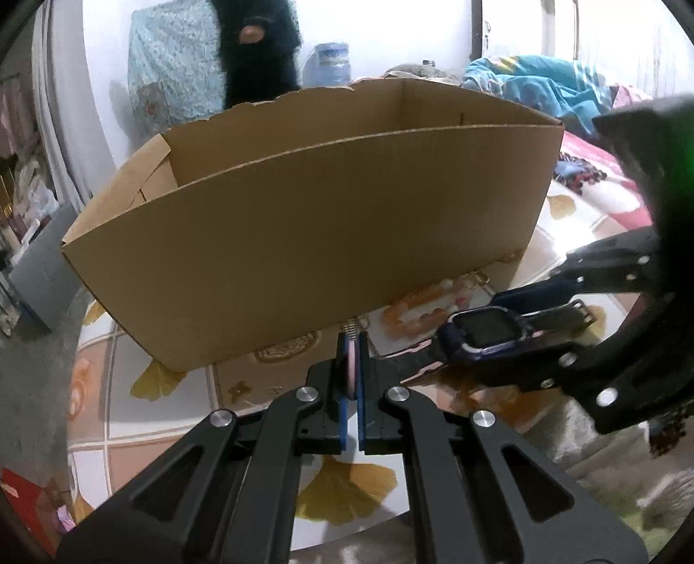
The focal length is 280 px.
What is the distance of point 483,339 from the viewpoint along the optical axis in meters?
0.125

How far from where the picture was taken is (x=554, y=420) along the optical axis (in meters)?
0.109

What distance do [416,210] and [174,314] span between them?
0.132m

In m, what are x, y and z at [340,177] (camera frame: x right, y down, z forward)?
(-0.003, -0.040, 0.101)

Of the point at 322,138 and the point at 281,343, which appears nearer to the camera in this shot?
the point at 281,343

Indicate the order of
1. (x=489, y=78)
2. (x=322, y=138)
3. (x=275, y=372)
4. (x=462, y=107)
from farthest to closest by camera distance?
(x=489, y=78) > (x=322, y=138) > (x=462, y=107) > (x=275, y=372)

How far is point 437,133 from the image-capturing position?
9.9cm

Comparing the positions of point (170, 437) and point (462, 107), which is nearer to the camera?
point (170, 437)

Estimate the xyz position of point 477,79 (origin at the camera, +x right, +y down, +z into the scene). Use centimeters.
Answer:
(37.7, -58.6, 56.6)

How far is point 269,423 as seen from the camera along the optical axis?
0.067 m

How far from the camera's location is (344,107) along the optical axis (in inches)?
10.73

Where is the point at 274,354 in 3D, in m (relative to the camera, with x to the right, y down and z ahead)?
(-0.044, 0.044, 0.160)

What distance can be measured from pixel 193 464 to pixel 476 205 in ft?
0.562

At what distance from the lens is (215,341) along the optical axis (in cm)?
14.1

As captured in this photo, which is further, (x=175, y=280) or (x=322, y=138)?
(x=322, y=138)

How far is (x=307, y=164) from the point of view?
9.2 cm

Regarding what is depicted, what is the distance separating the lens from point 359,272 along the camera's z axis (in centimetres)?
14.4

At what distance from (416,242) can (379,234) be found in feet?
0.085

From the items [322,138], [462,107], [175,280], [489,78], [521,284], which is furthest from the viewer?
[489,78]

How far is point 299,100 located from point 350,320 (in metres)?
0.251

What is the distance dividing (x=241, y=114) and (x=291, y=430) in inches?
12.48

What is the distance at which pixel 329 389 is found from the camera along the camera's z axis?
0.085m

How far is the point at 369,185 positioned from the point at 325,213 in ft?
0.071
